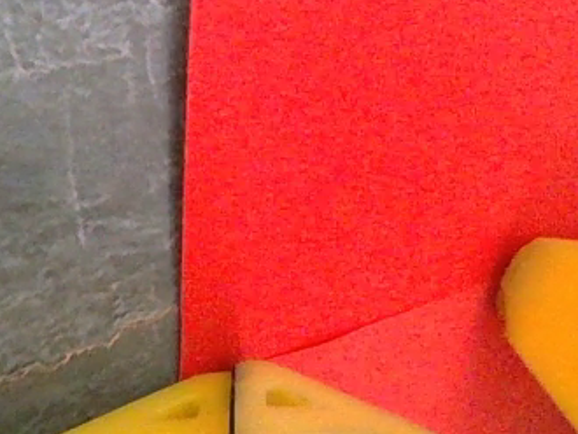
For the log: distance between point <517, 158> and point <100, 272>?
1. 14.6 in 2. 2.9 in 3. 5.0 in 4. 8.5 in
2.
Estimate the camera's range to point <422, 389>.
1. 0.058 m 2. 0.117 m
2.
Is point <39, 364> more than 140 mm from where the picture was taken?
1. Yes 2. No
2.
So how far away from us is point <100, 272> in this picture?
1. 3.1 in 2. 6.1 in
1.
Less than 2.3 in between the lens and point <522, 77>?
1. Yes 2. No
2.
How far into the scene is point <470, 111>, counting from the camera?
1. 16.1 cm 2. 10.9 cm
2.
